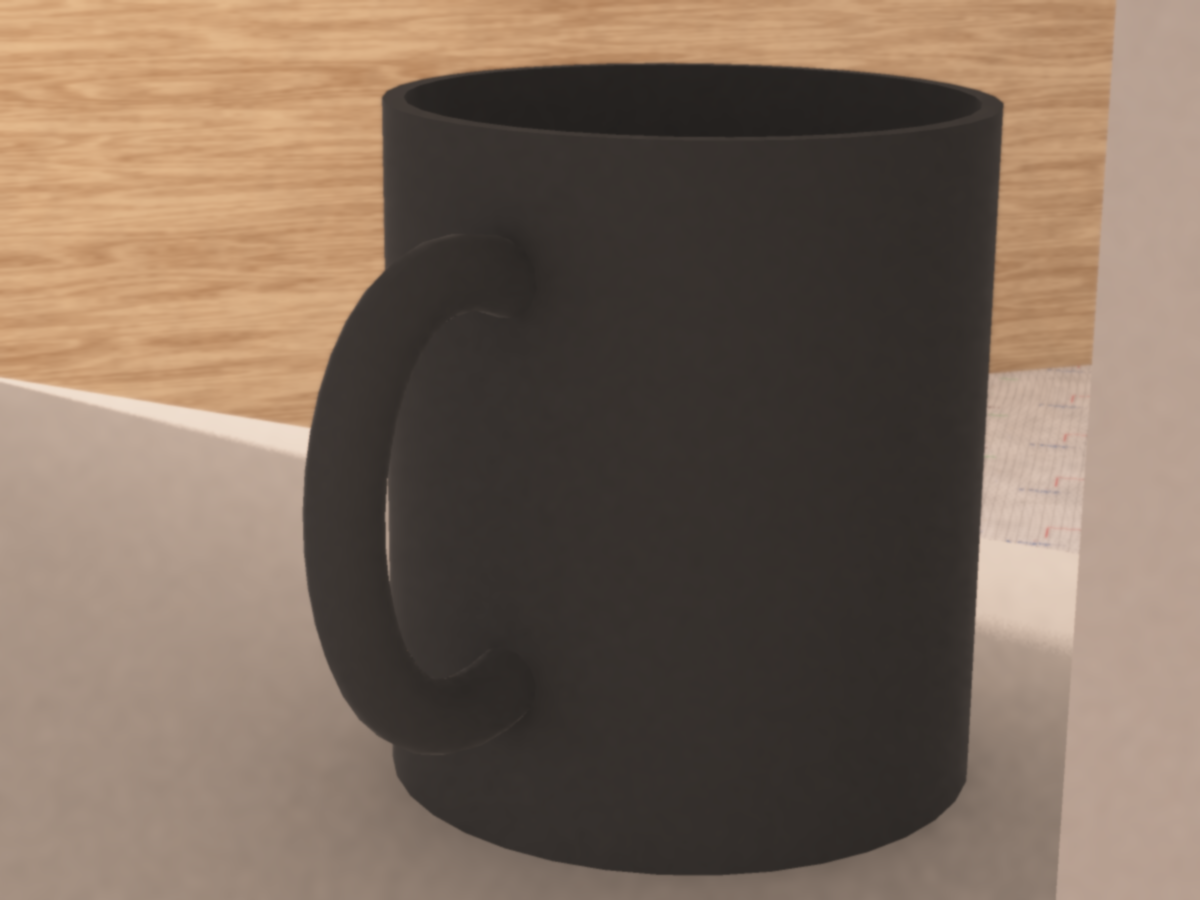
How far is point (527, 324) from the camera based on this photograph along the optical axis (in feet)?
0.986

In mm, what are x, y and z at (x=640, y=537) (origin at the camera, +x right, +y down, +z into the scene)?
(5, 11, 303)

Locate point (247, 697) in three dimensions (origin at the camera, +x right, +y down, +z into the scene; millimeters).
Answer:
(-57, 40, 375)

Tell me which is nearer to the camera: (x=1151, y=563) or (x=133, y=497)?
(x=1151, y=563)

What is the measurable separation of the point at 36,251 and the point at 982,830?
12.498ft

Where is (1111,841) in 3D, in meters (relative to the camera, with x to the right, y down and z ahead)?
(0.037, 0.028, 0.169)

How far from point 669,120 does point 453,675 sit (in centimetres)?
10.7

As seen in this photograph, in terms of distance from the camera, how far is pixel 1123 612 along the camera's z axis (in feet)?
0.539

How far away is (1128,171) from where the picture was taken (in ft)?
0.515

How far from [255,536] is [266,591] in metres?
0.033

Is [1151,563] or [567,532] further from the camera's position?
[567,532]

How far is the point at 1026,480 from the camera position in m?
3.980

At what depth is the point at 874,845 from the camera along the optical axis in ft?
1.059

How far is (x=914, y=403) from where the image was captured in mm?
308

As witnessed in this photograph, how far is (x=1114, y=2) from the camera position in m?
4.600

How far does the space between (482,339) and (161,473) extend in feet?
0.686

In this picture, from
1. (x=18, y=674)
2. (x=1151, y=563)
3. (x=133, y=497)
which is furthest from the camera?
(x=133, y=497)

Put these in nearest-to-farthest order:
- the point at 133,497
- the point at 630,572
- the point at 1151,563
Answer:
the point at 1151,563 → the point at 630,572 → the point at 133,497

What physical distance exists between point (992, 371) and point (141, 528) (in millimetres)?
4351

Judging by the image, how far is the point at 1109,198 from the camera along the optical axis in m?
0.158

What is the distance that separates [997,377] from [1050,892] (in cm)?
444.2

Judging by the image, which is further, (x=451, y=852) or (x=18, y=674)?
(x=18, y=674)

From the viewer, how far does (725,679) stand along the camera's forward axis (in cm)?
30.7
